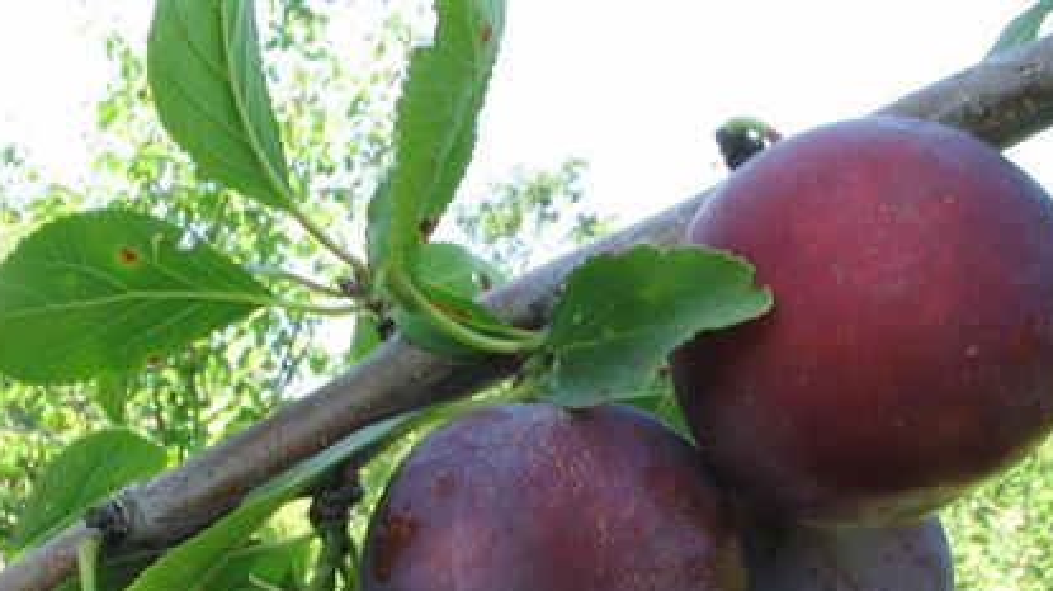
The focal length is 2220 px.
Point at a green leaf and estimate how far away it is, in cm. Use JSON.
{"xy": [194, 564], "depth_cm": 26.6}
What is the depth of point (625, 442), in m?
0.265
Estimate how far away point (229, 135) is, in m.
0.309
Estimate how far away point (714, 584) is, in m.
0.266
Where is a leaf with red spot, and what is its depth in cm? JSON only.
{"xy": [105, 298], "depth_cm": 31.0}
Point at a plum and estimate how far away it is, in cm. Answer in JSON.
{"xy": [886, 325], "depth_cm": 24.6}
